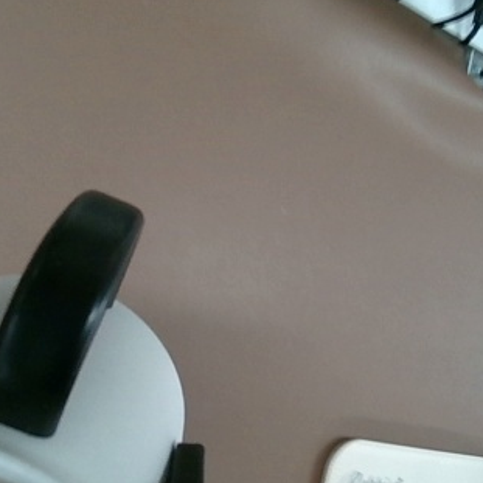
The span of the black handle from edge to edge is 0.016m.
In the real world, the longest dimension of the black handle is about 0.049m.
